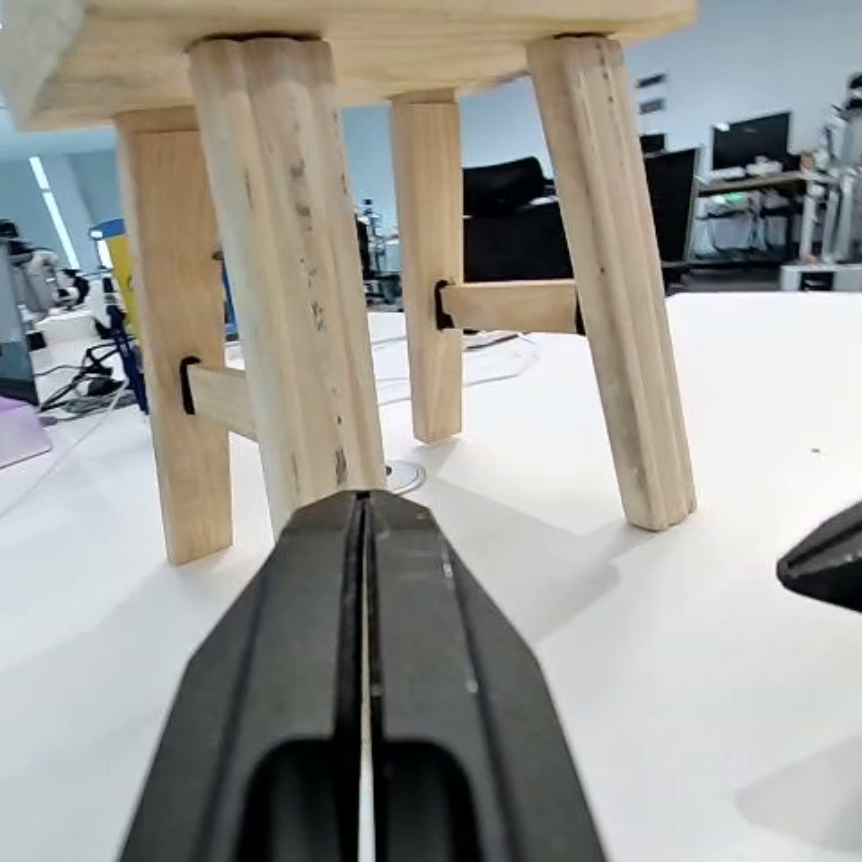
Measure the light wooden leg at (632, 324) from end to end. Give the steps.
Physical size ≈ 21.4 cm
Endpoints: (571, 38), (675, 521)
Size in the image = √((675 - 571)² + (521 - 38)²) = 494 px
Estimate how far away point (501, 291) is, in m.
0.310
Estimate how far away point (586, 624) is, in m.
0.217
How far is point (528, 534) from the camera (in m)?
0.286
